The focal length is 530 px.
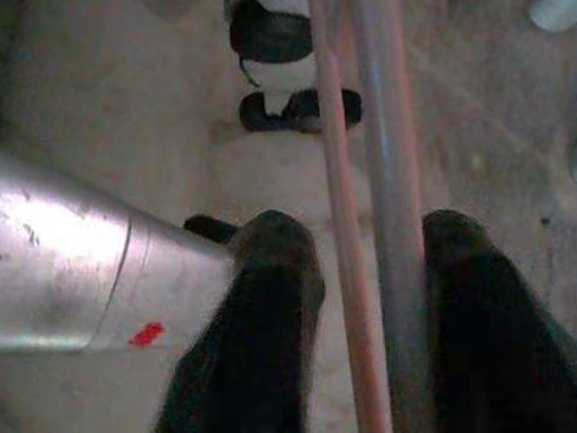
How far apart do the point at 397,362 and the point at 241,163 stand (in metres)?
0.760

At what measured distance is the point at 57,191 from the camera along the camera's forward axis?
9.09 inches

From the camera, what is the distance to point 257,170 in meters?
0.818

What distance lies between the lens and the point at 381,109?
7.0 cm

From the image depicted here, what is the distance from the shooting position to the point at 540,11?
2.478 ft

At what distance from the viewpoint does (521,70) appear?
781 millimetres

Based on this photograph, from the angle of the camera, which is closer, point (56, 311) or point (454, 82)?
point (56, 311)

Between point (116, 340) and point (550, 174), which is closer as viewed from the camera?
point (116, 340)

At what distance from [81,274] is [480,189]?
65.8 cm

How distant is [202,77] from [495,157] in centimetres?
48.2

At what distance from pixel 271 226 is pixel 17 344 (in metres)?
0.187

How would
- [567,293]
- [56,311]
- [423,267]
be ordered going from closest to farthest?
[423,267] < [56,311] < [567,293]

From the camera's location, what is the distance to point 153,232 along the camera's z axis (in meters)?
0.271

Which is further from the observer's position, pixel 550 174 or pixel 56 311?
pixel 550 174

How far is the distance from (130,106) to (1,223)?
70.8 cm

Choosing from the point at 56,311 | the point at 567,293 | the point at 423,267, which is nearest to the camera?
the point at 423,267

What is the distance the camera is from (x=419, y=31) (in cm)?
80.9

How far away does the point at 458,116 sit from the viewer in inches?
30.95

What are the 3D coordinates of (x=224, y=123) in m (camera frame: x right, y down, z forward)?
(-0.100, -0.148, 0.837)

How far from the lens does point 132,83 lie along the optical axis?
879 mm

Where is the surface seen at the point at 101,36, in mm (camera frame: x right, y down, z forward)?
(-317, -306, 900)

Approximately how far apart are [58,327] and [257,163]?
23.51 inches

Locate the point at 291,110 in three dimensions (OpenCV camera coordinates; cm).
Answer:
(0.4, -15.4, 75.9)
